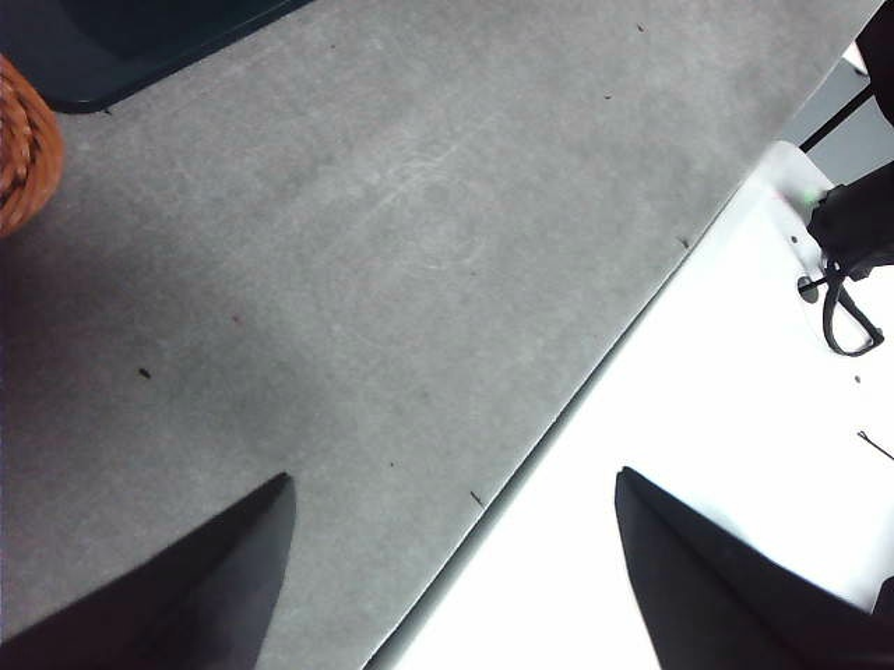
Are my fingertips within 100 mm of the wicker basket near (32, 150)? Return JSON. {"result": false}
